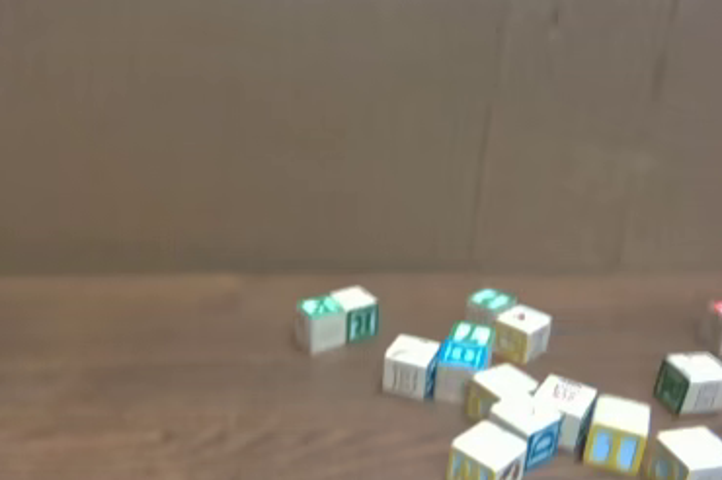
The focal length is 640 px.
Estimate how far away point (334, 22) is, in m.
0.535
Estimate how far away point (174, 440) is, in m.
0.399
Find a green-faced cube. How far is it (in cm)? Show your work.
Position in the image: (695, 377)
Edges: (693, 354), (693, 412)
Apparent size = 412 - 354 = 58 px
Real size ~ 3.8 cm
Distance from the camera = focal length * real size / apparent size = 640 * 3.8 / 58 = 41.9 cm
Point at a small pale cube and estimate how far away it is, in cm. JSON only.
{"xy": [691, 463], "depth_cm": 33.1}
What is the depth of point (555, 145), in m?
0.578
